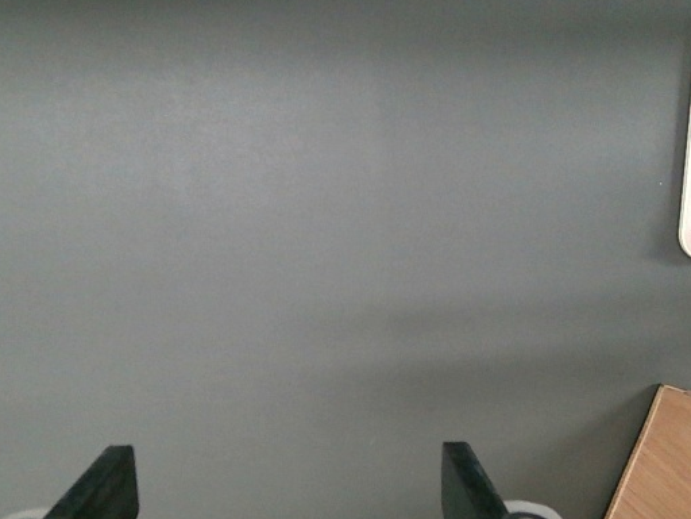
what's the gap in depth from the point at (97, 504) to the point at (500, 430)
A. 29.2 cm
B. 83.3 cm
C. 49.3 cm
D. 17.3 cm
C
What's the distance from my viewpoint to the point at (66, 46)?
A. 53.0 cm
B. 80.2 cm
A
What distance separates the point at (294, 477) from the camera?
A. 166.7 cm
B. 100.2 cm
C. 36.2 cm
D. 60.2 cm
D
